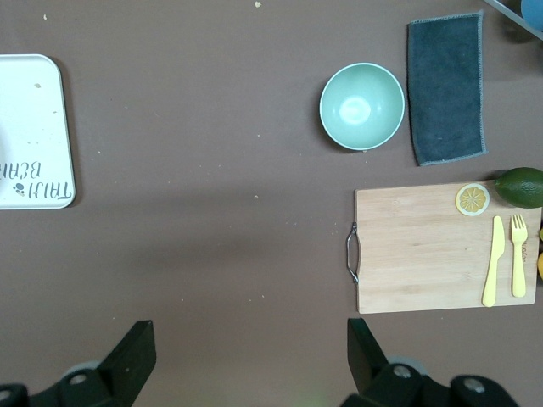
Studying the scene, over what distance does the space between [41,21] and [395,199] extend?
0.681 metres

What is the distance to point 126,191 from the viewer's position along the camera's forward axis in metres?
0.598

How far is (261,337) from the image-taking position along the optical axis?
644 mm

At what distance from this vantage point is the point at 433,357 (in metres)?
0.641

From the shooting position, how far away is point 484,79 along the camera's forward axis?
0.556 meters

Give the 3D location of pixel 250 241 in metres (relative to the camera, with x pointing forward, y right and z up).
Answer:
(0.610, -0.042, -0.068)

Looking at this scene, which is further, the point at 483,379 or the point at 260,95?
the point at 260,95

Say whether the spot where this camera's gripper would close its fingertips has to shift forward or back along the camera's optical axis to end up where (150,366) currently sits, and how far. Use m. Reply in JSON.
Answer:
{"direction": "back", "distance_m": 0.021}

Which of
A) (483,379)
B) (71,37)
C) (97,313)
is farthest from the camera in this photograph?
(97,313)

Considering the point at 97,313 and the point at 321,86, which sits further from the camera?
the point at 97,313

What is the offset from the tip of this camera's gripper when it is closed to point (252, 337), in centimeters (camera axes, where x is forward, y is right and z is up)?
(48.0, -3.0, -20.1)

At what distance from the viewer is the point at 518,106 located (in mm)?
562

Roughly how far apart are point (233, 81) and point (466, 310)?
0.604 meters

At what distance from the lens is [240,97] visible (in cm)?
56.5

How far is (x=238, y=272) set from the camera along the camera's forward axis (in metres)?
0.621

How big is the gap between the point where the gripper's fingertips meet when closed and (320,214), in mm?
448

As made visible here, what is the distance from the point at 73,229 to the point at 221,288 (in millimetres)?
300

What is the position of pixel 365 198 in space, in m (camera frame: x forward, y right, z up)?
(0.586, 0.164, 0.011)

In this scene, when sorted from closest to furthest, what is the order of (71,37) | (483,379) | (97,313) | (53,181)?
1. (483,379)
2. (71,37)
3. (53,181)
4. (97,313)

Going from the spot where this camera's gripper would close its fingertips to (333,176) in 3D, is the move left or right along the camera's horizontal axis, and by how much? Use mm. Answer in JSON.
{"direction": "right", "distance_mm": 119}

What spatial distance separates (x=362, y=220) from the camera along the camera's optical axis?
59.2cm

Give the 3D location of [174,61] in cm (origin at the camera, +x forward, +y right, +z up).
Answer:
(55.7, -16.9, 24.5)

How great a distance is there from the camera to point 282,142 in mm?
577

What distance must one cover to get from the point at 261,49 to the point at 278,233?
321 millimetres

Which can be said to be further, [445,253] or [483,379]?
[445,253]

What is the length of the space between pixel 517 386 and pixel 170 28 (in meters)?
0.935

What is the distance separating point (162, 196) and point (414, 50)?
503 millimetres
